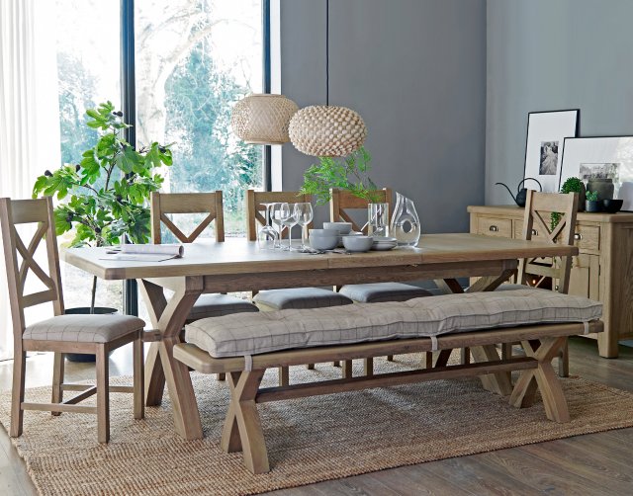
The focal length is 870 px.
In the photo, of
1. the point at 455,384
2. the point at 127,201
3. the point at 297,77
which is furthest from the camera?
the point at 297,77

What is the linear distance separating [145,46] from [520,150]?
9.24 ft

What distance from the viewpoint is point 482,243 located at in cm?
413

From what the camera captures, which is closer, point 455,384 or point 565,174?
point 455,384

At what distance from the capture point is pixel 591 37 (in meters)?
5.71

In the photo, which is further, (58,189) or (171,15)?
(171,15)

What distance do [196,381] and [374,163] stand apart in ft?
8.84

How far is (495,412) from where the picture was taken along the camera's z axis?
3.76m

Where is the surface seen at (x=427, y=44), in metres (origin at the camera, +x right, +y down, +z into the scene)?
(0.85, -1.55, 6.62)

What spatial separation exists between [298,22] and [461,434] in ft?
11.7

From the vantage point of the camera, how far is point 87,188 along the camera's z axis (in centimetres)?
527

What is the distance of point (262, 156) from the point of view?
20.5 ft

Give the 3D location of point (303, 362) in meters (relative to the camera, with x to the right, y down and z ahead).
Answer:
(-0.05, 0.41, 3.08)

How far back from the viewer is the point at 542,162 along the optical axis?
6164 mm

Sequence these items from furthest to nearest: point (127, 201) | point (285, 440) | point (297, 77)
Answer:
point (297, 77)
point (127, 201)
point (285, 440)

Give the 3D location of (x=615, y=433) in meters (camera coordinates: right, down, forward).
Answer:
(1.21, 0.75, 3.50)

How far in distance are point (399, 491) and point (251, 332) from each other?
73 cm

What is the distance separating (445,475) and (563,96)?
3728mm

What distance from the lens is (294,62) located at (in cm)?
608

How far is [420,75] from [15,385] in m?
4.18

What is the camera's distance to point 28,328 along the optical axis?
339 cm

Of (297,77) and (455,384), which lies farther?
(297,77)

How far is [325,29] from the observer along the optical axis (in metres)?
6.18
